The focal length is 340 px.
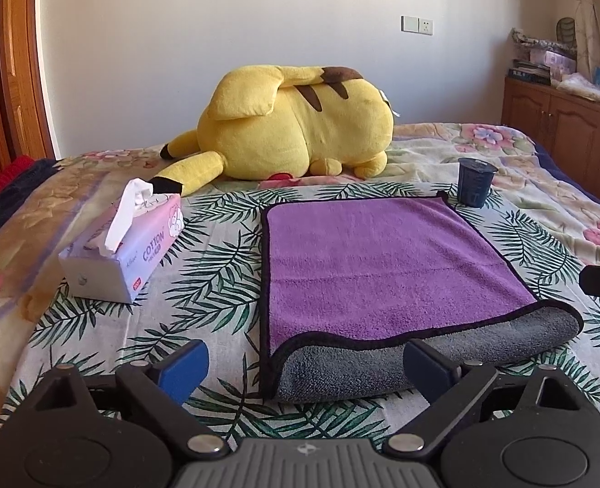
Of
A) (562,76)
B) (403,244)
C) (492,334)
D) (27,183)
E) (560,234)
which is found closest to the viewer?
(492,334)

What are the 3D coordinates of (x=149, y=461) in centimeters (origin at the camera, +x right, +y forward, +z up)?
(-2.8, 4.9, -4.0)

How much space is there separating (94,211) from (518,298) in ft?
2.090

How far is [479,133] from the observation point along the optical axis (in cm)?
90.6

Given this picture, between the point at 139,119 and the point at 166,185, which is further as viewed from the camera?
the point at 139,119

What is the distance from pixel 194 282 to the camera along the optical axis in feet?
1.110

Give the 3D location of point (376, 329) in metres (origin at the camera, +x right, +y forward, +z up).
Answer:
(0.063, 0.268, -0.070)

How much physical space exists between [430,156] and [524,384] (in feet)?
2.615

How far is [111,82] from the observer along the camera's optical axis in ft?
4.432

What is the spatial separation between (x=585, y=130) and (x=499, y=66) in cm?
68.5

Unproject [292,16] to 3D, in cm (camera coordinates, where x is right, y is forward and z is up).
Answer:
(-4.1, 132.0, 105.5)

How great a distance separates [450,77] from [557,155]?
2.241 ft

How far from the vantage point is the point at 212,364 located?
24.5cm

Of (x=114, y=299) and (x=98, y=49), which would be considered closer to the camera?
(x=114, y=299)

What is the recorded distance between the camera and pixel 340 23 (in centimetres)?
135.4

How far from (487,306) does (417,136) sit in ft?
2.310

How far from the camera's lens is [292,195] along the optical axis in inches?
20.48

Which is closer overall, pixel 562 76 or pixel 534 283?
pixel 534 283

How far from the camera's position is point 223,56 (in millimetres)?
1388

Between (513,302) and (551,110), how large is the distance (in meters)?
1.533

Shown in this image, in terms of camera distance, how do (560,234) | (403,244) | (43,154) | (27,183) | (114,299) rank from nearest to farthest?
1. (114,299)
2. (403,244)
3. (560,234)
4. (27,183)
5. (43,154)

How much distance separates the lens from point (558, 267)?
349mm

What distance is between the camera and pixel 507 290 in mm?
305
